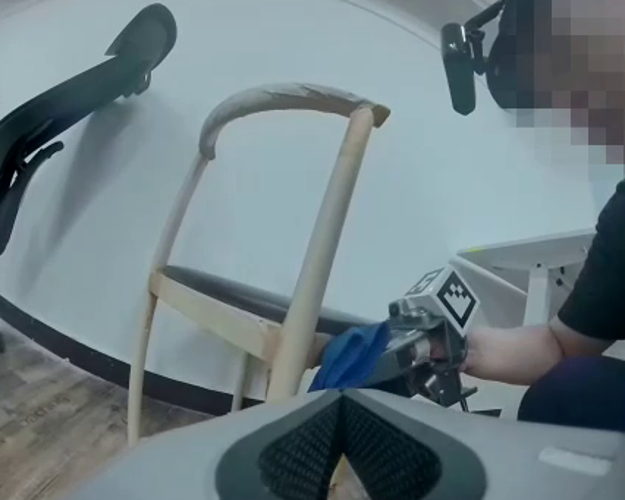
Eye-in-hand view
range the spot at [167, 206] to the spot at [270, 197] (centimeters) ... 32.8
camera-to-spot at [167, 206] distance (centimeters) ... 65.3
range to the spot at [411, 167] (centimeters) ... 86.7
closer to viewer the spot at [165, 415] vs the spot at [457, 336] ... spot at [457, 336]
